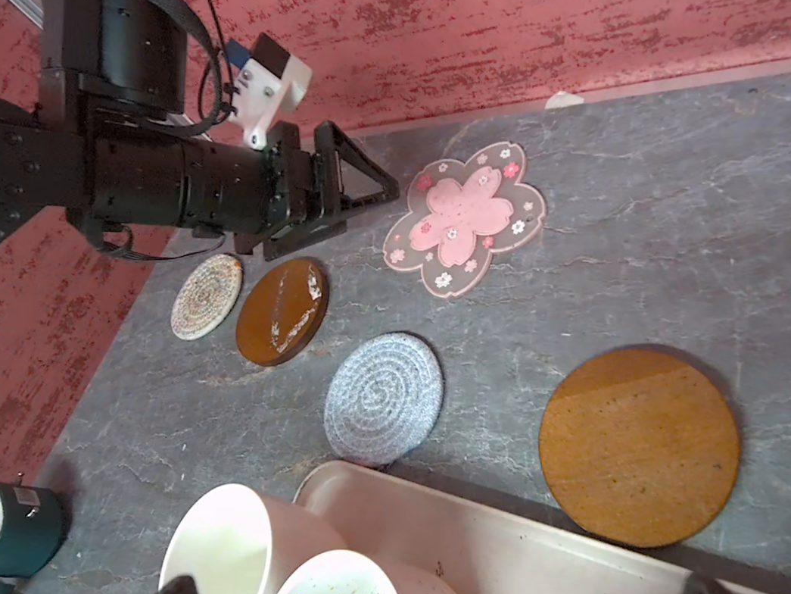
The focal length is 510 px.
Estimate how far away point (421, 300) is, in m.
0.44
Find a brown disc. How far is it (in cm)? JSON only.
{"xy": [639, 432], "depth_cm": 29.9}
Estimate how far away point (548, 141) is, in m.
0.45
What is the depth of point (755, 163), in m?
0.35
